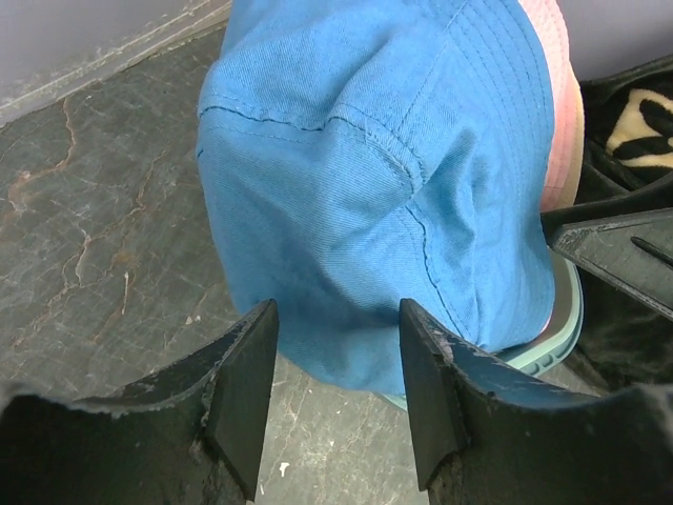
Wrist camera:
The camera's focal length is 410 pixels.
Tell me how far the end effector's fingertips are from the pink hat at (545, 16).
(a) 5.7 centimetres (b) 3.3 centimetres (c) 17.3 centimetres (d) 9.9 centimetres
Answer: c
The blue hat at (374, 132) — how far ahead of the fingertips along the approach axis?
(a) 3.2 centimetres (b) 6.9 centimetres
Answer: a
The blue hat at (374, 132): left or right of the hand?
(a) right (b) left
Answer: a
